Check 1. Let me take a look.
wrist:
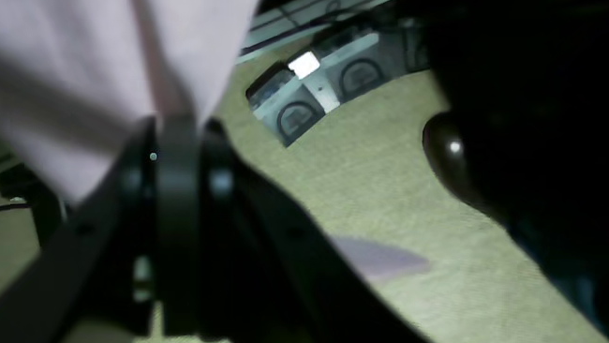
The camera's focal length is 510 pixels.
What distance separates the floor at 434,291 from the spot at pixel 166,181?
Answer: 40.4 inches
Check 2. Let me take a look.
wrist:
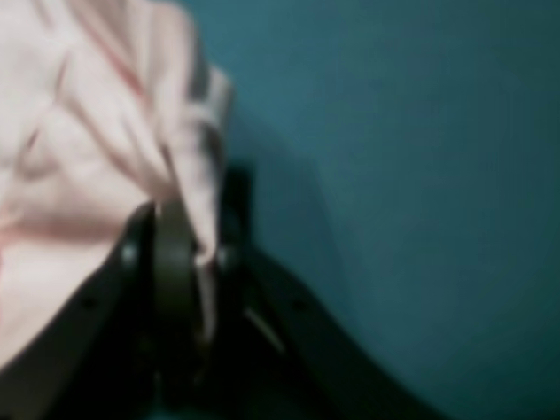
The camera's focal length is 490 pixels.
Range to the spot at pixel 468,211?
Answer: 4.4 inches
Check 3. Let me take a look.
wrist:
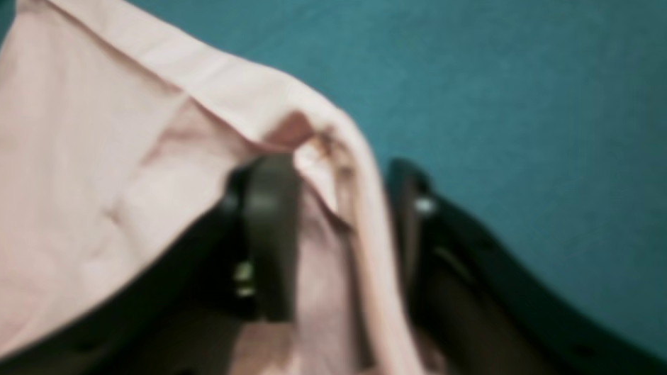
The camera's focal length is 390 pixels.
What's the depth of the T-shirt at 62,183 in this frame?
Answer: 6.6 inches
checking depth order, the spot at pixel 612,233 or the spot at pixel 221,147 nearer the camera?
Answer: the spot at pixel 612,233
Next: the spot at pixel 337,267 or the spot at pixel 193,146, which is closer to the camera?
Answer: the spot at pixel 337,267
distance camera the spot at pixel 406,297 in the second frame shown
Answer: 4.5 inches
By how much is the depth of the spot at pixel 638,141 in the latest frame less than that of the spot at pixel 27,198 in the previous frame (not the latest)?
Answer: 1.6 inches
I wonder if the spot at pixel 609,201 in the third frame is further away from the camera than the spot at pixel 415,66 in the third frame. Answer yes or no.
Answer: no
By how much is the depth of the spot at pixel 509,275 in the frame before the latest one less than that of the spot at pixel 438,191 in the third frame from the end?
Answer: 35.7 inches
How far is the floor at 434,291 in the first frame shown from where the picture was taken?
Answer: 41.6 inches
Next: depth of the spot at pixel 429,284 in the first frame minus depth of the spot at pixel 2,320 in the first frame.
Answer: 39.2 inches
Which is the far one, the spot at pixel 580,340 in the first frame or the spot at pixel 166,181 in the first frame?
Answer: the spot at pixel 580,340 in the first frame
